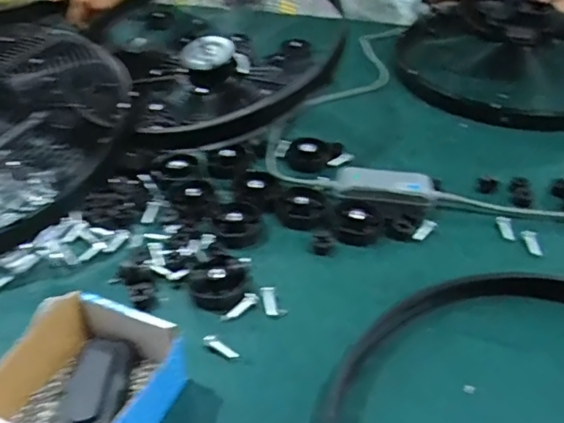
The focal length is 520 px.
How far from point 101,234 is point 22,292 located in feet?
0.361

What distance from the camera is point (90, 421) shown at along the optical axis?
0.405m

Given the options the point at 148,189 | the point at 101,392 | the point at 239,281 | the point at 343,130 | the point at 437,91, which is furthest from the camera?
the point at 437,91

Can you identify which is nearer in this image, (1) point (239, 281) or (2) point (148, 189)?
(1) point (239, 281)

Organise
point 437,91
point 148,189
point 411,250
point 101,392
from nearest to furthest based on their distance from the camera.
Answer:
point 101,392 < point 411,250 < point 148,189 < point 437,91

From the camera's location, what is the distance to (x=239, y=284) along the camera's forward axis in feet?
1.832

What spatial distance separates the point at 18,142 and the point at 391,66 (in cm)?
68.3

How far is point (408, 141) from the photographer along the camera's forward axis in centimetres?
84.3

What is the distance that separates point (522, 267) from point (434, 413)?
225 millimetres

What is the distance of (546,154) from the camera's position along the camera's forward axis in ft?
2.627

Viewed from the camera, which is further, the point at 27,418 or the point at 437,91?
the point at 437,91

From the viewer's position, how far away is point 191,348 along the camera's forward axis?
510 mm

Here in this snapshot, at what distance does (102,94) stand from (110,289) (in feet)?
1.007

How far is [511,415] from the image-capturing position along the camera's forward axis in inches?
18.18

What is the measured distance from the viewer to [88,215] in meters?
0.644

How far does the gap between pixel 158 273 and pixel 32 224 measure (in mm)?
153

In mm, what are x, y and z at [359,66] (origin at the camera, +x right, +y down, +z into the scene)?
(153, -287, 1028)

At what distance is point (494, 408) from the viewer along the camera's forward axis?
468 mm

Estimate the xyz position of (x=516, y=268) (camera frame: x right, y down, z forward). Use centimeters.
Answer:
(26.4, 6.5, 58.9)

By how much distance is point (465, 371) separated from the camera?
0.490m

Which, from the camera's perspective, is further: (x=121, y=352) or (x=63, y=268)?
(x=63, y=268)

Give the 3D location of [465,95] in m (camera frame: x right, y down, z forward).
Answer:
(0.310, -0.197, 0.883)

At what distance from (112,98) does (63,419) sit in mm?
465
